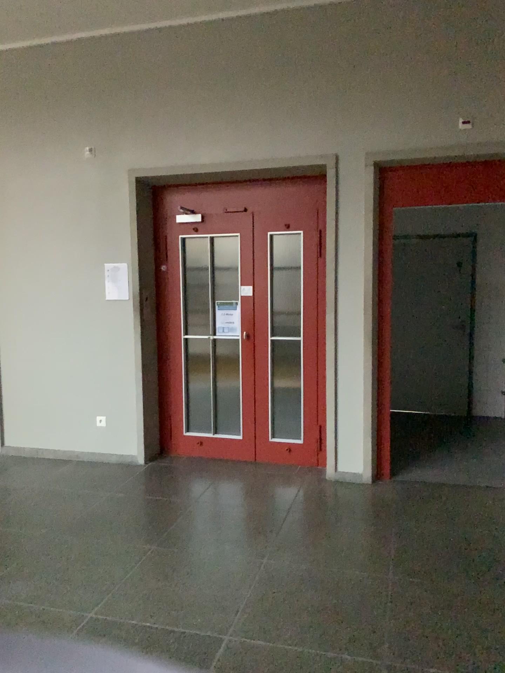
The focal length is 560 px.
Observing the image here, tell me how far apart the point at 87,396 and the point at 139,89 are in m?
2.62

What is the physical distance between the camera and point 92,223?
473 centimetres

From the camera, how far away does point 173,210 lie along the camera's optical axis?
15.6ft

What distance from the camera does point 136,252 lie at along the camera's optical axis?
15.3 ft

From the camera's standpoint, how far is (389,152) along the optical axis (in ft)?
13.2

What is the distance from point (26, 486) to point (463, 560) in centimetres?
307

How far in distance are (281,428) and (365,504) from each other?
1151 mm

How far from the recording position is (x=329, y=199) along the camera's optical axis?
13.7 feet

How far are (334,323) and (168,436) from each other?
70.4 inches

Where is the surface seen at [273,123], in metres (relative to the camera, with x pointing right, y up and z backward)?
(0.17, 1.56, -4.24)

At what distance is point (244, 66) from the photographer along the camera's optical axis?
4262mm

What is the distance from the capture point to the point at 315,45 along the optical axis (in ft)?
13.5

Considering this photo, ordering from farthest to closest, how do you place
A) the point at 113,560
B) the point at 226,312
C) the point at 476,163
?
1. the point at 226,312
2. the point at 476,163
3. the point at 113,560

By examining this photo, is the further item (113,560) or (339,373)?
(339,373)

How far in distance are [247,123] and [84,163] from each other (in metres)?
1.45

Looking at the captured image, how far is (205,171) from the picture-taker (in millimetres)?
4418

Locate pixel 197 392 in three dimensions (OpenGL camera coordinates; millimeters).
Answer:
(-481, -557, -4957)

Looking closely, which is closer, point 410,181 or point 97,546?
point 97,546

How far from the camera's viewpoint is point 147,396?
4.75m

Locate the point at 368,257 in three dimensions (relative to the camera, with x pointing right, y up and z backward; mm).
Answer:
(880, 539, -4199)

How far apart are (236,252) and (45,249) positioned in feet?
5.53

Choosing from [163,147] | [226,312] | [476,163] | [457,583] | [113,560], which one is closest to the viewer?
[457,583]

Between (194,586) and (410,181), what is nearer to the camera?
(194,586)
